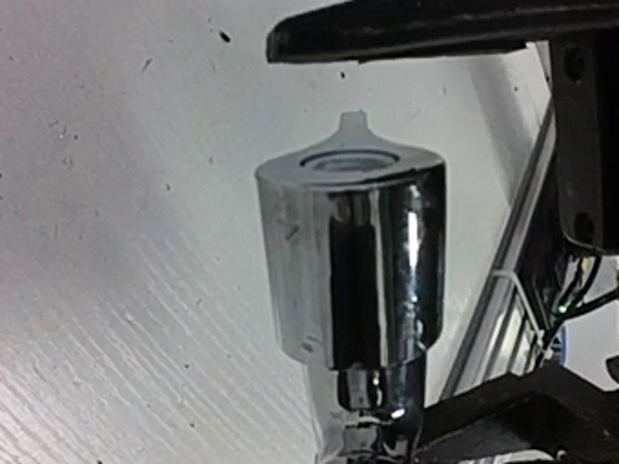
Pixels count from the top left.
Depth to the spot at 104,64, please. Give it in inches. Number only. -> 7.6
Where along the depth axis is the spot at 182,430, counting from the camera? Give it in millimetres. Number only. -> 212
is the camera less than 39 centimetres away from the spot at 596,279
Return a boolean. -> false
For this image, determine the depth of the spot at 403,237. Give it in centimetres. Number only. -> 8.6
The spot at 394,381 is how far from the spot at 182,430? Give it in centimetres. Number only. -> 14.2
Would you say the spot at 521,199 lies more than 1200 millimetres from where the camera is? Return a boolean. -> false
